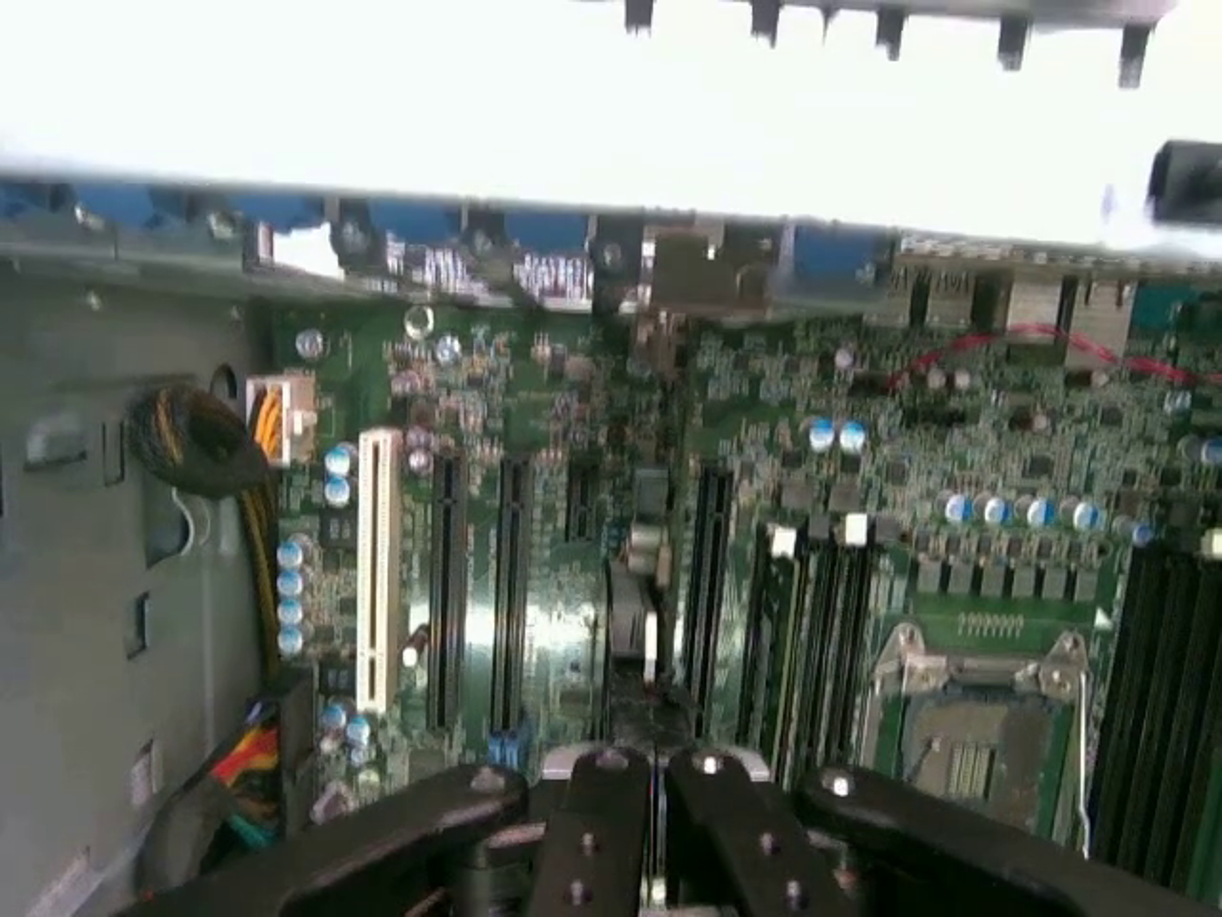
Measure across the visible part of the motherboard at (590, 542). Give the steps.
Physical size: about 27.5 cm
Edges: (282, 532), (1131, 560)
Apparent size = sqrt((1131 - 282)^2 + (560 - 532)^2) = 849 px
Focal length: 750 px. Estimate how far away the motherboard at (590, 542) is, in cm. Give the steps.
Distance from the camera = focal length * physical size / apparent size = 750 * 27.5 / 849 = 24.3 cm
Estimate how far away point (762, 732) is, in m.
0.246
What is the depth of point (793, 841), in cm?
8.5
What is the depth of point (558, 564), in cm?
23.9
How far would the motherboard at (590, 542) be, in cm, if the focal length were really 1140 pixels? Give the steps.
Distance from the camera = focal length * physical size / apparent size = 1140 * 27.5 / 849 = 36.9 cm
